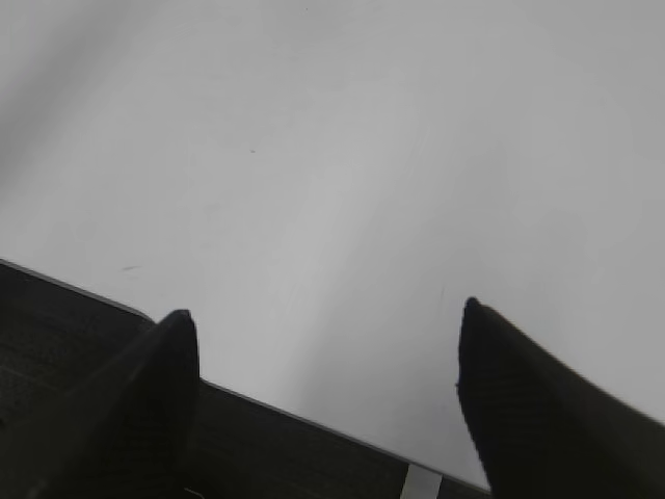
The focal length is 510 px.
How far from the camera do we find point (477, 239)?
0.371 metres

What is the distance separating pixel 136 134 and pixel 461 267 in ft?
0.866

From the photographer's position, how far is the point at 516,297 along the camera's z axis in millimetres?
352

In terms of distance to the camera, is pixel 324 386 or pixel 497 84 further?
pixel 497 84

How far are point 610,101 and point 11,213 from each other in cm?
47.9

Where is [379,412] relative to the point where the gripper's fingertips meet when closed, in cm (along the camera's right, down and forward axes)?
(2.9, 8.5, 19.0)

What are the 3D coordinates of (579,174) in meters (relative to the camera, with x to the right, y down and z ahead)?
(0.192, -0.044, 0.404)

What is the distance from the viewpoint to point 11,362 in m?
1.108

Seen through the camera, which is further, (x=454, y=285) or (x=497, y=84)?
(x=497, y=84)

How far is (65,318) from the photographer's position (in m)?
1.152

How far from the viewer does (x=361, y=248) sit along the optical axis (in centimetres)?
36.2

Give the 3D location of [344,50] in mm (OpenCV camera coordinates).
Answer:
(9, -159, 451)

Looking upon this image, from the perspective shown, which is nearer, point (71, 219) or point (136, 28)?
point (71, 219)

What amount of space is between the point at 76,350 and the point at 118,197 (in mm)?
905

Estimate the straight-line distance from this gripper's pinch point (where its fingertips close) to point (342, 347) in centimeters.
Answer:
21.3

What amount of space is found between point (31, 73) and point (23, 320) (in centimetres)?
92.0

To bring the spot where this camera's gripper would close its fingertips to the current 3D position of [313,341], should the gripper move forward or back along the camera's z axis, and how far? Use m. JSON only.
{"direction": "forward", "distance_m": 0.208}

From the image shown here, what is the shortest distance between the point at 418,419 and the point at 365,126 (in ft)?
0.740

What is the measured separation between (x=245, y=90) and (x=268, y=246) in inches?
5.69

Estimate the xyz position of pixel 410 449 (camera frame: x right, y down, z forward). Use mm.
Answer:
(45, 129, 303)

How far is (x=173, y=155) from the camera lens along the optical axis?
388mm

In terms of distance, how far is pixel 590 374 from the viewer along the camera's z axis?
330mm

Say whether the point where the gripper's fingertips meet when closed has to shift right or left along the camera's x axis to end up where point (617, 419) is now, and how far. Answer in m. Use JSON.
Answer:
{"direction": "right", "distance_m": 0.042}

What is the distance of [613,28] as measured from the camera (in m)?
0.486

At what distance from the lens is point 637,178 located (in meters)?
0.405
